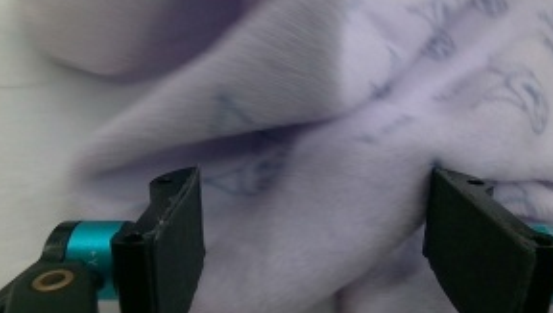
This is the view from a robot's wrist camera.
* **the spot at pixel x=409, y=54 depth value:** 12.4 centimeters
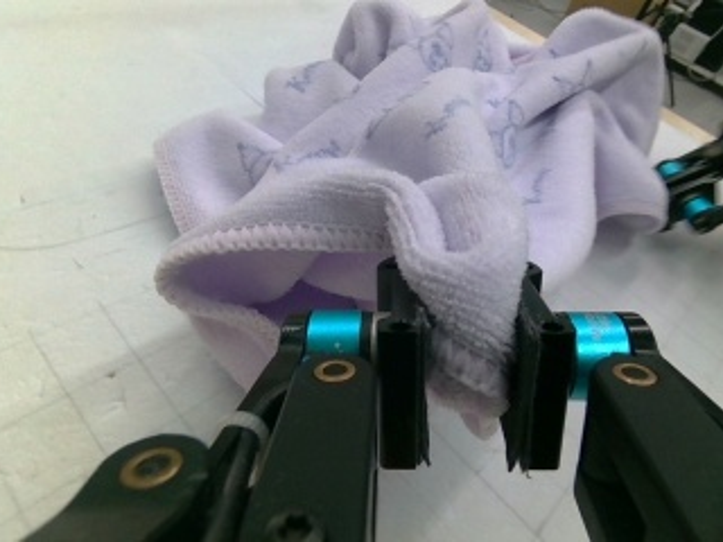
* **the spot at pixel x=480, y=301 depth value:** 8.0 centimeters
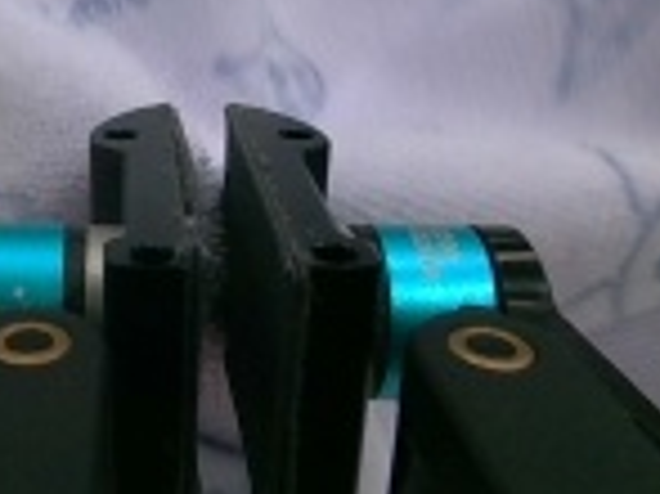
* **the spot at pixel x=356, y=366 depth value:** 8.3 centimeters
